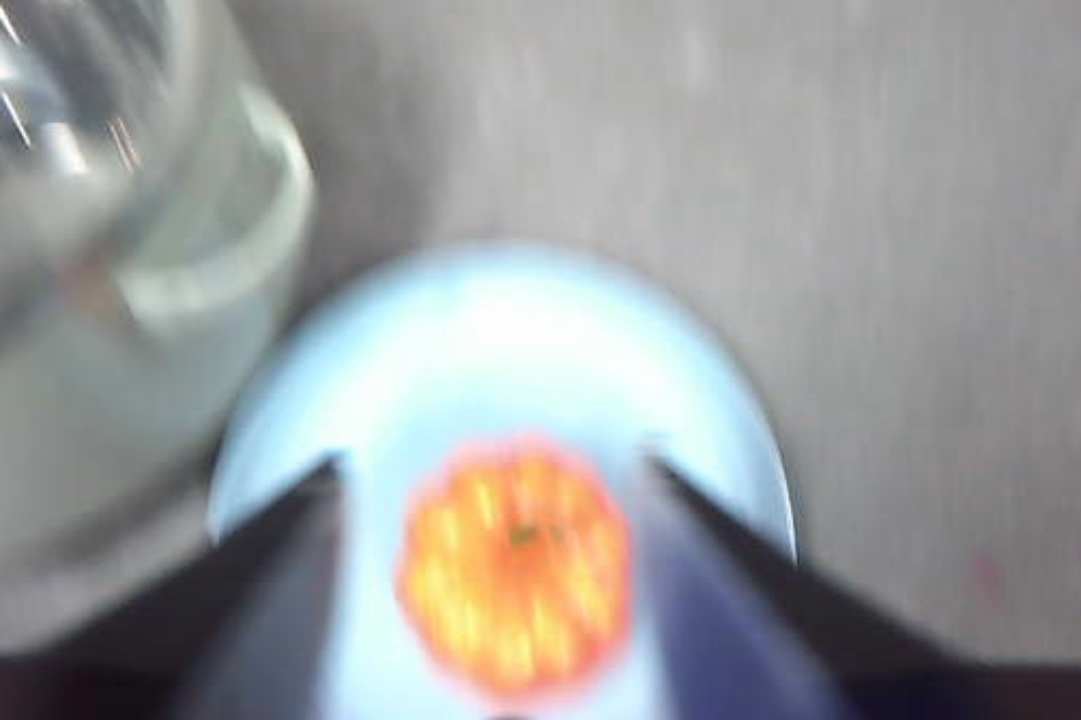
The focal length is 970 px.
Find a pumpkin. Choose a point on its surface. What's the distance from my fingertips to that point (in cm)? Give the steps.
Where the fingertips would meet: pixel (493, 474), depth: about 13.4 cm
Pumpkin: pixel (519, 568), depth: about 29.3 cm
Ahead = object depth - fingertip depth = 29.3 - 13.4 = 15.9 cm
Right of the fingertips: about 0.8 cm
Down from the fingertips: about 5.9 cm
Straight-line distance = sqrt(ahead^2 + right^2 + down^2) = sqrt(15.9^2 + 0.8^2 + 5.9^2) = 17.0 cm
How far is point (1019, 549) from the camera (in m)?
0.343
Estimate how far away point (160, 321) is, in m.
0.282
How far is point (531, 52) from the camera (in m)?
0.468
